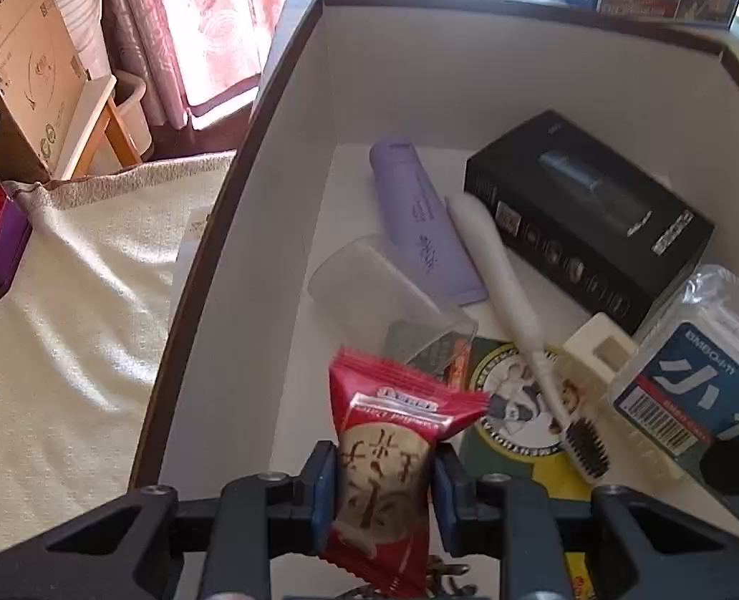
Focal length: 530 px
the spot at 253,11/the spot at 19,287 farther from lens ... the spot at 253,11
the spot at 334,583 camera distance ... 0.20 m
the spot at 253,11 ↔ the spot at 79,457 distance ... 1.31 m
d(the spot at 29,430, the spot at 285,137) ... 0.54 m
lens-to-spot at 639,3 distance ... 0.45 m
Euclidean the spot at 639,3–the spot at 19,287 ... 0.87 m
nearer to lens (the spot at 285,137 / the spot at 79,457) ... the spot at 285,137
